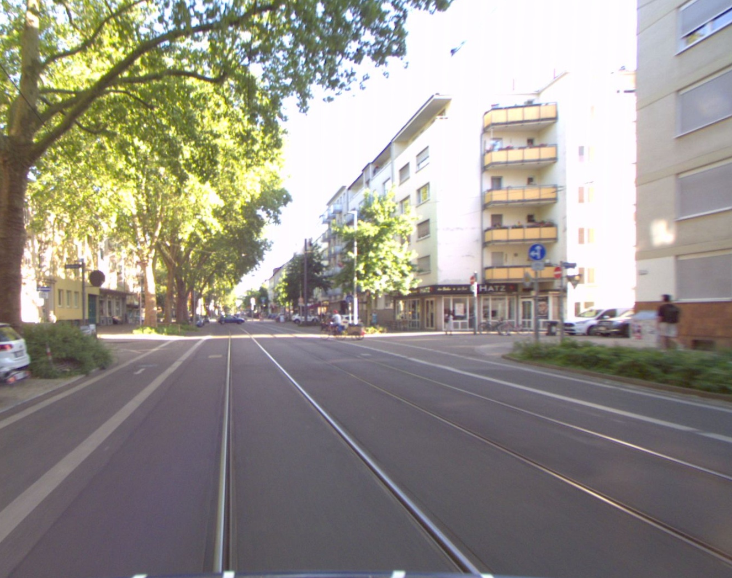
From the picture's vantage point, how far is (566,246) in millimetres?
38827

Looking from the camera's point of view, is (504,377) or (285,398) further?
(504,377)

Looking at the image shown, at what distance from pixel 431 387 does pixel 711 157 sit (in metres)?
13.3

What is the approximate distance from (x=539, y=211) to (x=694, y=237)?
22.0 metres

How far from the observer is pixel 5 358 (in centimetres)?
931

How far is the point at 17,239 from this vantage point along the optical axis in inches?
479

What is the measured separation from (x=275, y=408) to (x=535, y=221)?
36.0 metres

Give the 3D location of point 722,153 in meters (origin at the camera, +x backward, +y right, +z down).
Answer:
(-19.05, 10.23, -3.99)

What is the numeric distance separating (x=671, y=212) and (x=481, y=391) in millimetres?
13075

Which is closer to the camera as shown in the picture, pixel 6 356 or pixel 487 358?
pixel 6 356

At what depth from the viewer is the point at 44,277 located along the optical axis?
1551 inches

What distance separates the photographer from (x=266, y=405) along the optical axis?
343 inches

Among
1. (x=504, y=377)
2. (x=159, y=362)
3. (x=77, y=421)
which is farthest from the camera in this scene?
(x=159, y=362)

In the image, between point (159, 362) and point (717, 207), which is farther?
point (717, 207)

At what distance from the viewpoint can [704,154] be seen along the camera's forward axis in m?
19.6

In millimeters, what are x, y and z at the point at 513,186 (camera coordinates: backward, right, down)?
(-40986, 9758, -7240)

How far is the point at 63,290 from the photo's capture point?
44.5 meters

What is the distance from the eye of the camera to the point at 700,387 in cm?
1182

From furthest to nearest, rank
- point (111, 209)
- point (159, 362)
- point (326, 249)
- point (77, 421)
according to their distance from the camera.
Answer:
point (326, 249), point (111, 209), point (159, 362), point (77, 421)

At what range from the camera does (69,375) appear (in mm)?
11666

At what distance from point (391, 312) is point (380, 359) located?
3195 cm

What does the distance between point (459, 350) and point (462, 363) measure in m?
4.87

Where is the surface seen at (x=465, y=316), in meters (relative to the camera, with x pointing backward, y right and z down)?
(-39.70, 6.54, 2.06)
